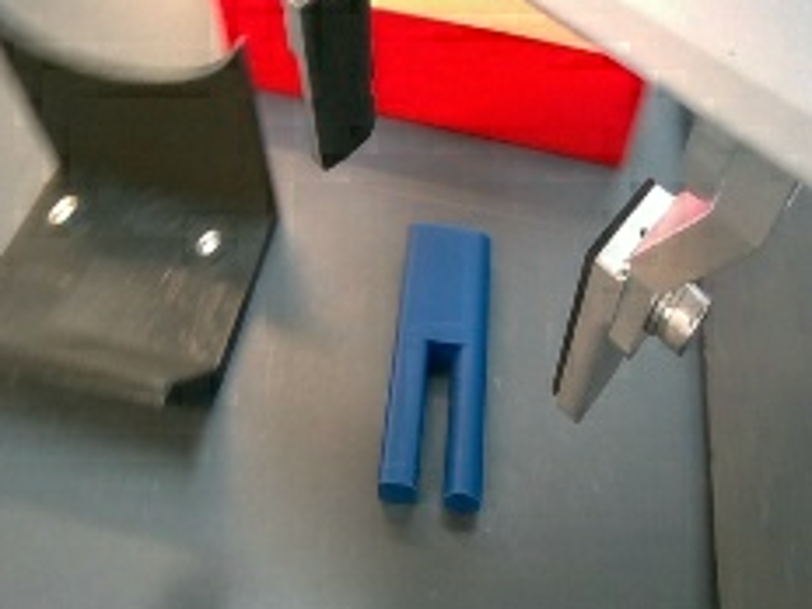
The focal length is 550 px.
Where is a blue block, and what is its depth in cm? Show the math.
Position in the image: (446, 309)
Edges: (394, 366), (485, 370)
Apparent size = √((485 - 394)² + (370 - 366)²) = 91 px
Real size ≈ 3.7 cm
Depth = focal length · real size / apparent size = 550 · 3.7 / 91 = 22.4 cm
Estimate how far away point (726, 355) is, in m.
0.23
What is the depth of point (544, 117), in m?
0.29
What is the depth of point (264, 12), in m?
0.29
